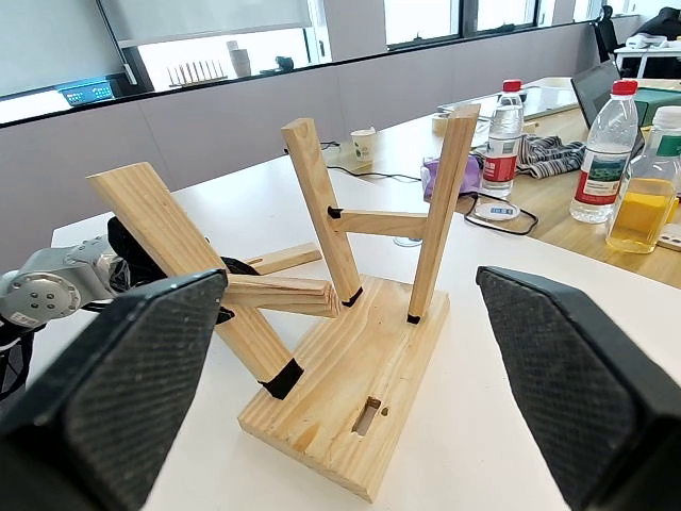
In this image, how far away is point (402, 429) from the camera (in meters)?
0.30

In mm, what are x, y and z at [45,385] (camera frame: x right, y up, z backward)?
(-48, -19, -51)

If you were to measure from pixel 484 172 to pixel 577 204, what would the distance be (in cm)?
18.4

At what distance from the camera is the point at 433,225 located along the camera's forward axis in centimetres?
27.8

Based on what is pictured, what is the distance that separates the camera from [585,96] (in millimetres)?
634

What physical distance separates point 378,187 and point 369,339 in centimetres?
51.5

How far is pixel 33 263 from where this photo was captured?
0.31m

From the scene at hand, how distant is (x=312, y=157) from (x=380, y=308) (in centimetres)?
19.6

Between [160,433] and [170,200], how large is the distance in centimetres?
19.7

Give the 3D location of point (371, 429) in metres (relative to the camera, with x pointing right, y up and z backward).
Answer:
(0.019, -0.143, -0.278)

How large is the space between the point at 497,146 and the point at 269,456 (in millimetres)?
647

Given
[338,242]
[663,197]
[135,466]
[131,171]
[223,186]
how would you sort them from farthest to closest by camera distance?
[223,186]
[663,197]
[338,242]
[131,171]
[135,466]

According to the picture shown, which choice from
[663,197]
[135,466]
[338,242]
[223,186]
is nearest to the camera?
[135,466]

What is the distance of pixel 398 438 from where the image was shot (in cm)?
28.5

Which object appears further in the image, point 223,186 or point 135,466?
point 223,186

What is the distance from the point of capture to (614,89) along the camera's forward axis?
48.7cm

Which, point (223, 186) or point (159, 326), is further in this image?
point (223, 186)

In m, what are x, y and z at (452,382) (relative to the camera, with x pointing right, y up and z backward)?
(0.107, -0.124, -0.336)

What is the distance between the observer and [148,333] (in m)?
0.07

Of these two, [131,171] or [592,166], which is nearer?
[131,171]

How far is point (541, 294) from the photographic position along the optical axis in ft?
0.23

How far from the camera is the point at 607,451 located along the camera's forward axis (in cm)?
5.4

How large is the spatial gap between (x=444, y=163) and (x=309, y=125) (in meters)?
0.12
